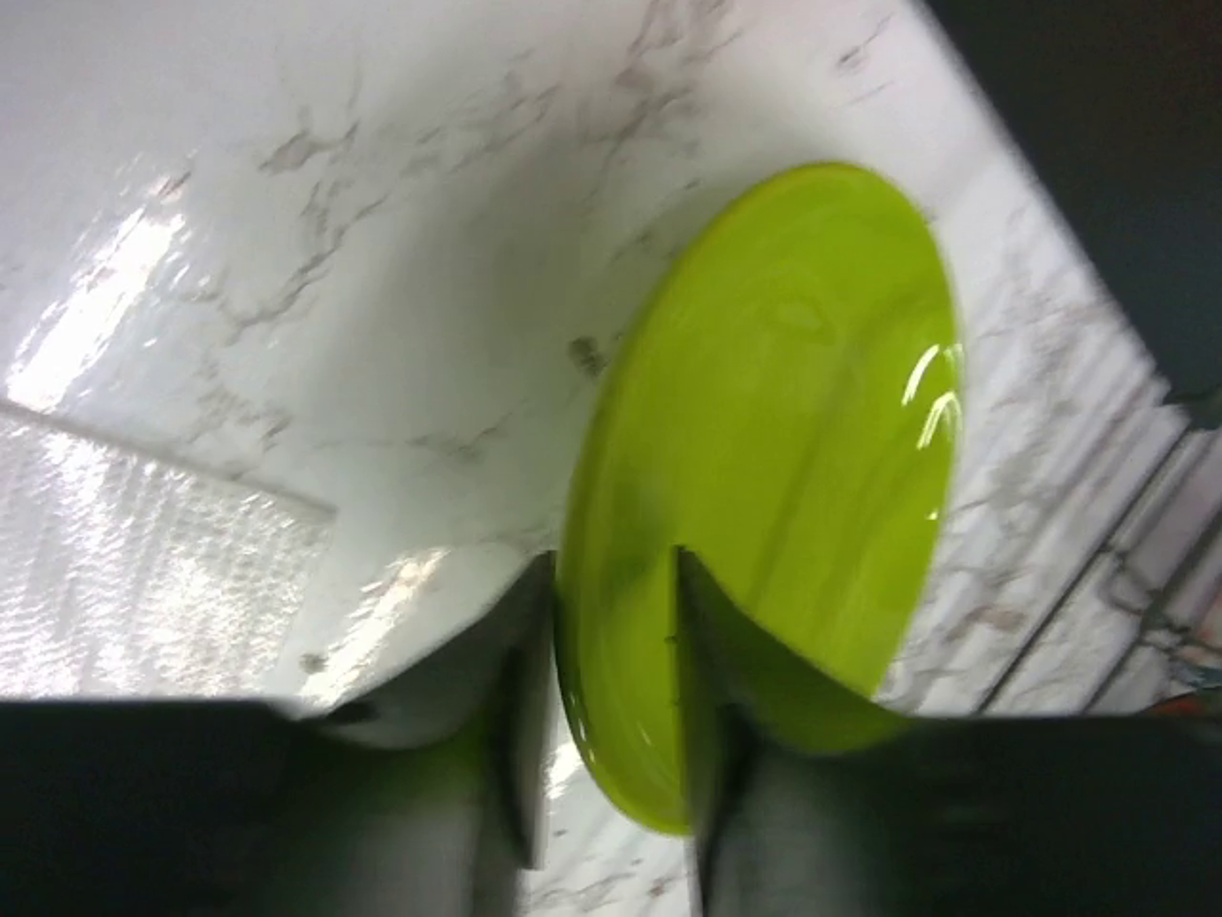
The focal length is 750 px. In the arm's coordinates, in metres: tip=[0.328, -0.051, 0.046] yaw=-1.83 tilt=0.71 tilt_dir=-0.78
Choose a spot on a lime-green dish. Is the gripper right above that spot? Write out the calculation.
Lime-green dish: pixel (774, 434)
Where the gripper would land: (601, 544)
Gap right in the picture ~ 0.053 m
Gap up in the picture ~ 0.014 m
Picture right, in the arm's axes = (cos(yaw), sin(yaw)) = (cos(-1.83), sin(-1.83)) = (-0.256, -0.967)
Picture up, in the arm's axes = (-sin(yaw), cos(yaw)) = (0.967, -0.256)
Move = gap right * picture right + gap up * picture up = 0.053 * (-0.256, -0.967) + 0.014 * (0.967, -0.256) = (0.000, -0.055) m
Goal = tip + move = (0.328, -0.051) + (0.000, -0.055) = (0.328, -0.106) m
Distance to move = sqrt(0.000**2 + (-0.055)**2) = 0.055 m
Lined up (within 0.02 m)? 0.055 >= 0.02, so no
